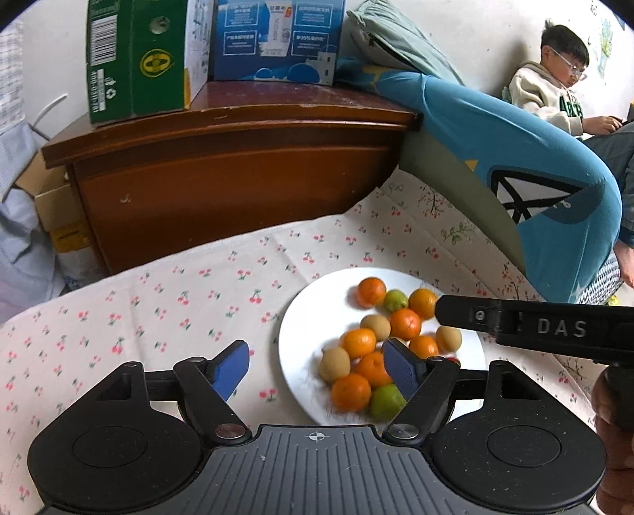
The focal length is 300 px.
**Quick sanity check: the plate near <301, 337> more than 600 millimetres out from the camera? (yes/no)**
No

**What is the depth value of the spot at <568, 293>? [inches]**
About 8.6 inches

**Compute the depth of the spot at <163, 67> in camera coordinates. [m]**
About 0.210 metres

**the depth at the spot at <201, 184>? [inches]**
About 13.0 inches

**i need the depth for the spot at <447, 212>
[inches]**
About 13.3 inches

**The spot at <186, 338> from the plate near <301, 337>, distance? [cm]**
About 10.9 centimetres

